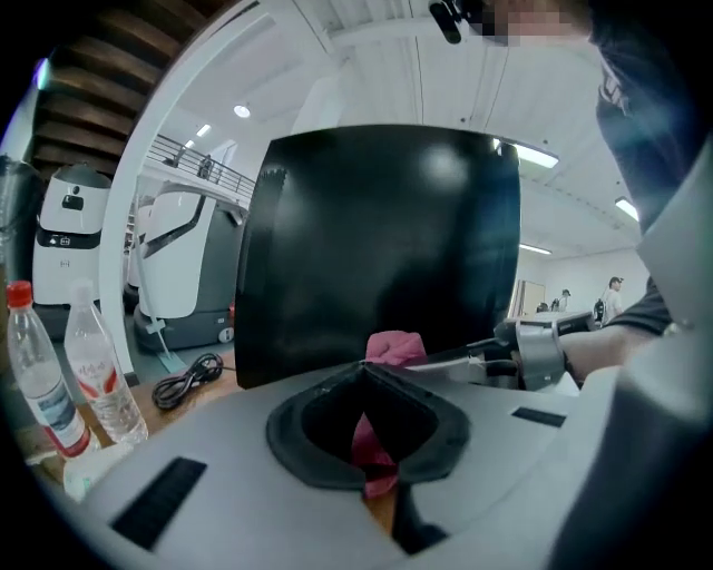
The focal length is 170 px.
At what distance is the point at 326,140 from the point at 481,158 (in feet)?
0.704

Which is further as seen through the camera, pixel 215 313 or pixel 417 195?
pixel 215 313

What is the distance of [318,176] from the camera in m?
0.203

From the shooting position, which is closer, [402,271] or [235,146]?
[402,271]

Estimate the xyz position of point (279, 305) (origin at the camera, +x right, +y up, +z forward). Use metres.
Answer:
(-0.113, -0.034, 0.223)

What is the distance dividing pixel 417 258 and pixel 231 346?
1410 mm

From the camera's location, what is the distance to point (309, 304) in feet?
0.699

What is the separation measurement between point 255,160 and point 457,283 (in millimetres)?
7370

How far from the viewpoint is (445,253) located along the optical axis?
0.590ft

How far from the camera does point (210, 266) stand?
892 millimetres

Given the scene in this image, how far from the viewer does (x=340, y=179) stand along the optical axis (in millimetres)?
197

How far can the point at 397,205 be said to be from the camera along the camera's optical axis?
18.6cm

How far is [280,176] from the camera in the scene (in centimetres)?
21.6

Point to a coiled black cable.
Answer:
(188,381)

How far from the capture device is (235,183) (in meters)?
4.791

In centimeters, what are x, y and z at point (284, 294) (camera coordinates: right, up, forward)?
(-10.3, -1.8, 22.0)

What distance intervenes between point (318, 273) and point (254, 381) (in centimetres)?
23.0

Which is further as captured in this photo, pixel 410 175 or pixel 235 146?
pixel 235 146

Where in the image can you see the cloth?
(392, 349)
